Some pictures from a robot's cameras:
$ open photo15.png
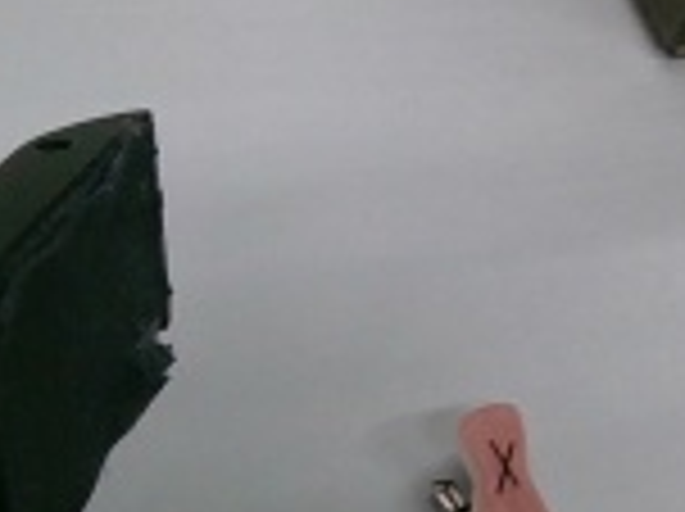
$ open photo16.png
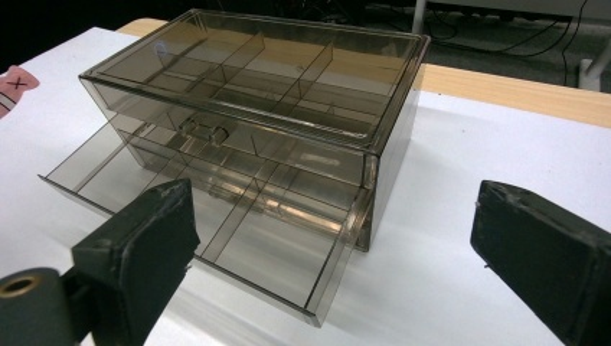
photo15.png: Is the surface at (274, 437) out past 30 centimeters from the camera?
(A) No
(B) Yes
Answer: A
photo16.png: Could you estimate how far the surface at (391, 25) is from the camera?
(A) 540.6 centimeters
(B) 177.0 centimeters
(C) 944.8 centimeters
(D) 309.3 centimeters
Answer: B
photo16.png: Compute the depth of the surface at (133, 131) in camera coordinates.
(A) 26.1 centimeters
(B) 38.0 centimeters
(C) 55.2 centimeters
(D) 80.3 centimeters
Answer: A
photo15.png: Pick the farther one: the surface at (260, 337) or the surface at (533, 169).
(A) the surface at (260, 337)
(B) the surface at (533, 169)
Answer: B
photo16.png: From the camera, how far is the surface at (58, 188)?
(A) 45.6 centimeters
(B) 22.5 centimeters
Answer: B
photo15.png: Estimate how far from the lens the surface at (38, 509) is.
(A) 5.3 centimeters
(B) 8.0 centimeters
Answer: B
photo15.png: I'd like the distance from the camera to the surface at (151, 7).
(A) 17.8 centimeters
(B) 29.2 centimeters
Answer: A
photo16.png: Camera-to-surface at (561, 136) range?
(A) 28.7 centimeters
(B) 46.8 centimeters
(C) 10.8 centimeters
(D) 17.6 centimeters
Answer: A
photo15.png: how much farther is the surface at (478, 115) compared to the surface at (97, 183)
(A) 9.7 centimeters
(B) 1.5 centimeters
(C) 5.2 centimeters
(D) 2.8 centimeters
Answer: A
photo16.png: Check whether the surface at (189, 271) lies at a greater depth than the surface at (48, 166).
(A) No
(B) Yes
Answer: A
